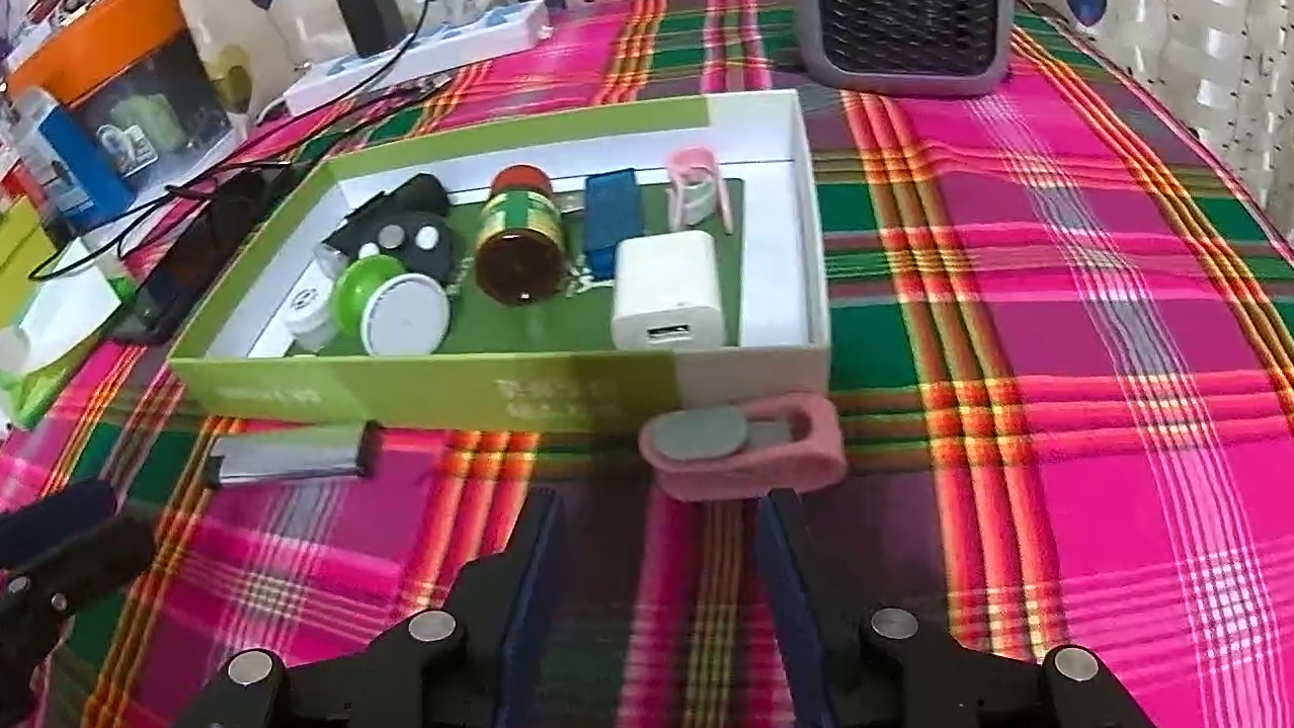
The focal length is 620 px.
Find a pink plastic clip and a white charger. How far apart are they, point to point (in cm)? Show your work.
Pink plastic clip: pixel (691, 170), depth ≈ 23.8 cm
White charger: pixel (668, 289), depth ≈ 18.5 cm
Difference in the image plane ≈ 5.3 cm
Depth difference = 23.8 - 18.5 = 5.3 cm
Total distance = √(difference in the image plane² + depth difference²) = √(5.3² + 5.3²) = 7.5 cm
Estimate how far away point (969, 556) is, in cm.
13.2
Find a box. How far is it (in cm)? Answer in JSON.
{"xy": [230, 361], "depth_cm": 17.9}
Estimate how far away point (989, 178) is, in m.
0.231
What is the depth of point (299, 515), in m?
0.175
